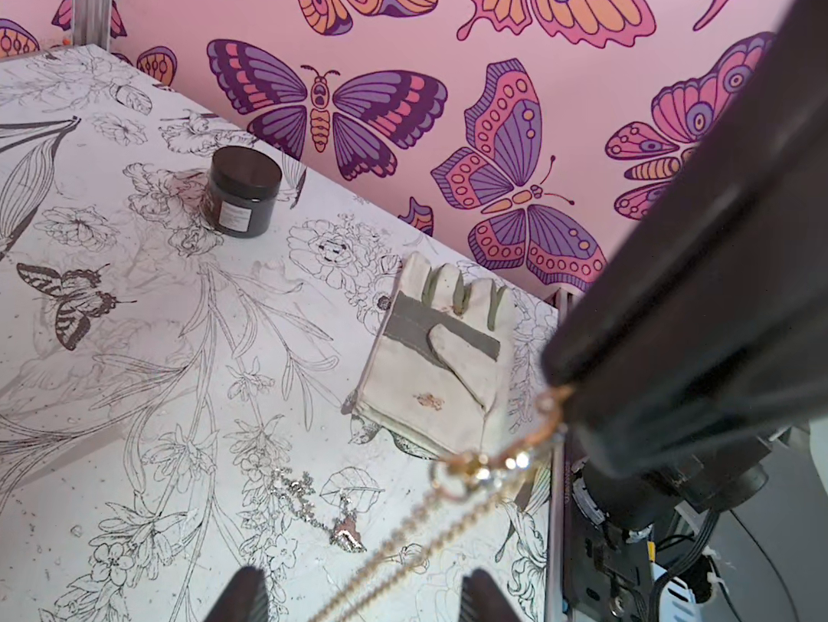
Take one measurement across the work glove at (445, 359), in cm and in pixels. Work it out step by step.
Actual size: about 13.9 cm
Edge pixels: (378, 336), (509, 382)
Size in the image = sqrt((509 - 378)^2 + (382 - 336)^2) = 139 px
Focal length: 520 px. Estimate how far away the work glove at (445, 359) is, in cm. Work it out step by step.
Depth = focal length * actual size / size in the image = 520 * 13.9 / 139 = 52.0 cm
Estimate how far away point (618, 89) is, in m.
0.555
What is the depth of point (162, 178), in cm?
54.3
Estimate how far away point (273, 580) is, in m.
0.307
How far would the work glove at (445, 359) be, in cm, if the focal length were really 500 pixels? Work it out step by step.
Depth = focal length * actual size / size in the image = 500 * 13.9 / 139 = 50.0 cm
